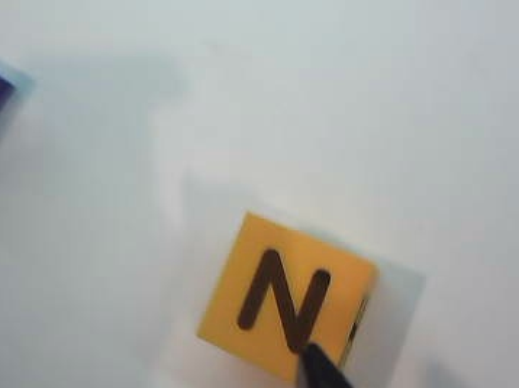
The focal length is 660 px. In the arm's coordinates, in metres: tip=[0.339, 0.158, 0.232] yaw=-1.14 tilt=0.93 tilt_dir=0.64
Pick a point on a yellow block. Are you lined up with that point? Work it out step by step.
Yellow block: pixel (287, 297)
Going straight down, the gripper lands at: (284, 363)
Offset right in the picture ≈ 0.002 m
Offset up in the picture ≈ 0.022 m
Picture right, in the arm's axes = (cos(yaw), sin(yaw)) = (cos(-1.14), sin(-1.14)) = (0.418, -0.909)
Picture up, in the arm's axes = (-sin(yaw), cos(yaw)) = (0.909, 0.418)
Move = offset right * picture right + offset up * picture up = 0.002 * (0.418, -0.909) + 0.022 * (0.909, 0.418) = (0.021, 0.007) m
Target = tip + move = (0.339, 0.158) + (0.021, 0.007) = (0.360, 0.165) m
Length of the move = sqrt(0.021^2 + 0.007^2) = 0.022 m
Lined up (within 0.02 m)? 0.022 >= 0.02, so no
